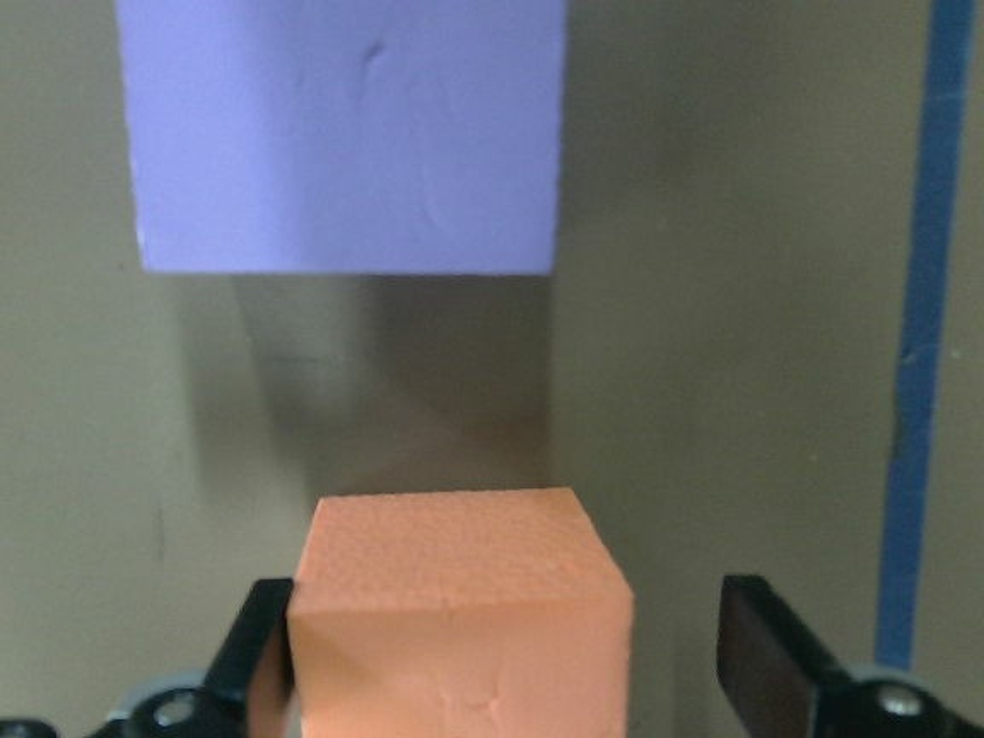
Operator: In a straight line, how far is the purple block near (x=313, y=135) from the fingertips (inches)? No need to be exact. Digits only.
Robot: 4
